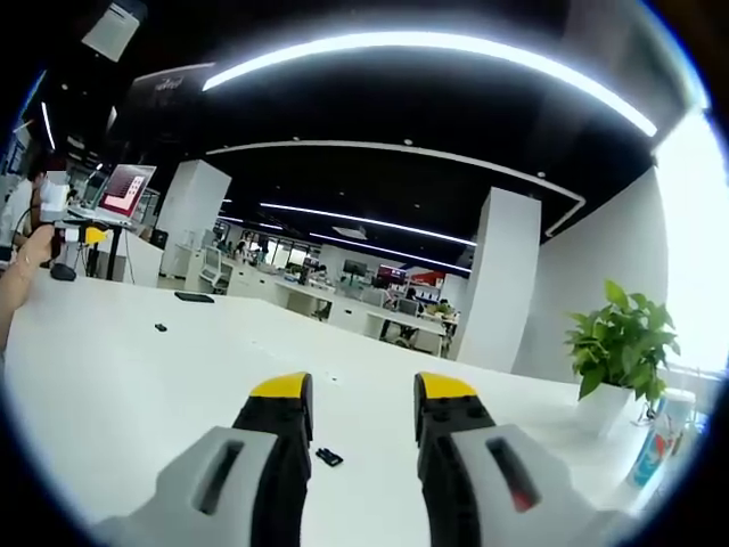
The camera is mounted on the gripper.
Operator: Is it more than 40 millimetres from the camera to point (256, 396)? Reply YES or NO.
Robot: YES
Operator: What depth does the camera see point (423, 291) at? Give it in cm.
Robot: about 440.6 centimetres
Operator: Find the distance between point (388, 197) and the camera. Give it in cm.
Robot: about 360.1 centimetres
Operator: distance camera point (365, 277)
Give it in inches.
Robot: about 172.2 inches
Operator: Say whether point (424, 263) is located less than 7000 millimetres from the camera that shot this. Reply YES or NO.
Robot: YES
